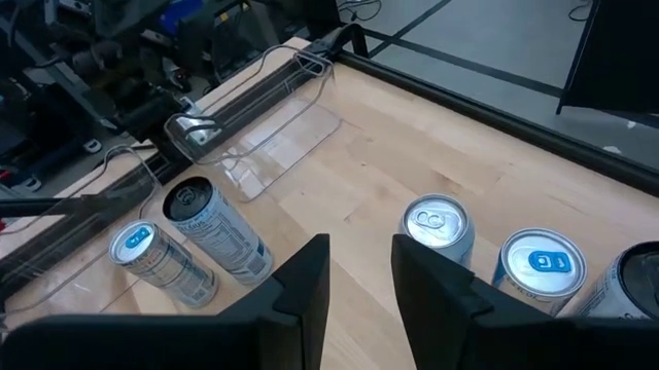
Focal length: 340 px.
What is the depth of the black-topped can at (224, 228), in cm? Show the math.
Actual size: about 5.2 cm
Endpoints: (203, 249), (239, 214)
Size in pixels = sqrt((239 - 203)^2 + (249 - 214)^2) = 50 px
Depth = focal length * actual size / size in pixels = 340 * 5.2 / 50 = 35.4 cm
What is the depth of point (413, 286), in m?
0.086
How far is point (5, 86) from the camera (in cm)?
218.4
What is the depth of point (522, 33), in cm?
200.1
